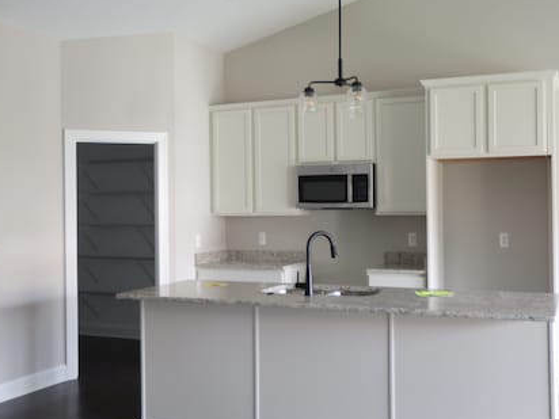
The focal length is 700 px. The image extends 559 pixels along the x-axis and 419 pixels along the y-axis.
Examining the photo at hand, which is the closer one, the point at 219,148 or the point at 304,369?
the point at 304,369

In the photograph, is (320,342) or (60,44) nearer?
(320,342)

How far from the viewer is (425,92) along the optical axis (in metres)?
5.44

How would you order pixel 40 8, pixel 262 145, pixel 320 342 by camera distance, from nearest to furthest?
pixel 320 342 < pixel 40 8 < pixel 262 145

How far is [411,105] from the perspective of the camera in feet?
18.5

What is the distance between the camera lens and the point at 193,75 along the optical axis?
20.1 feet

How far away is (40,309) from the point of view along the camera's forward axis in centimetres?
534

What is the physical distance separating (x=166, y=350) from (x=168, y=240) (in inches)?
63.8

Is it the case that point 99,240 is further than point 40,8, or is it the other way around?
point 99,240

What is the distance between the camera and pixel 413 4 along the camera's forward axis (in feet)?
19.5

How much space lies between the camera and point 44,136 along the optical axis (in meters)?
5.34

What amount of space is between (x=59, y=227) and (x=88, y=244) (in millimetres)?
1840

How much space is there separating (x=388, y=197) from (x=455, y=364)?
7.47 feet

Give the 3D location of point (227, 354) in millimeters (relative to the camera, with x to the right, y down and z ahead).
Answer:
(-308, 855, 4172)

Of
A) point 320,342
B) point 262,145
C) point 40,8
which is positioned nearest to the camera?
point 320,342

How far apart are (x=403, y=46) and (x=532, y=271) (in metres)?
2.15

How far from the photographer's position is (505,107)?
5068 millimetres

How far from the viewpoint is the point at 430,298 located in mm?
3855

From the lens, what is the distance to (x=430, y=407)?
146 inches

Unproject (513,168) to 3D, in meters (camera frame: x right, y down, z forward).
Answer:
(1.88, -0.33, 5.64)

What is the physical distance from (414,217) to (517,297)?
2207mm

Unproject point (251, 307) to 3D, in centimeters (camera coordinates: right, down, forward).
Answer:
(-16, 57, 410)

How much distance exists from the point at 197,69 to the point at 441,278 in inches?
109
